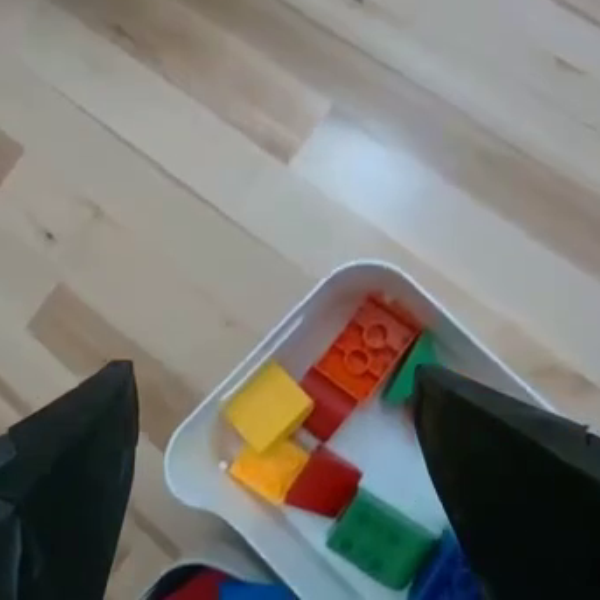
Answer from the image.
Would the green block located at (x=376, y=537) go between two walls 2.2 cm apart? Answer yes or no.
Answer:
no
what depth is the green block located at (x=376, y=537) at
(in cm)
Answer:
The green block located at (x=376, y=537) sits about 28.9 cm away.
